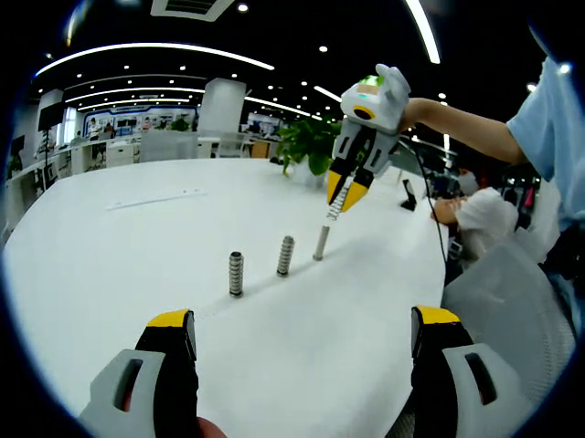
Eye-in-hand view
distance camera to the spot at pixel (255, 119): 213.1 inches.
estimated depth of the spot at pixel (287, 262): 10.0 inches.
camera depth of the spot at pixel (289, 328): 7.2 inches.
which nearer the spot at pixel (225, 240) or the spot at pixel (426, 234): The spot at pixel (225, 240).
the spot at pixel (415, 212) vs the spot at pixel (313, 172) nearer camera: The spot at pixel (313, 172).
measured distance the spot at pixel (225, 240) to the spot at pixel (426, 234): 23.3 inches.
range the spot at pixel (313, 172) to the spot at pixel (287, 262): 19.0 inches.
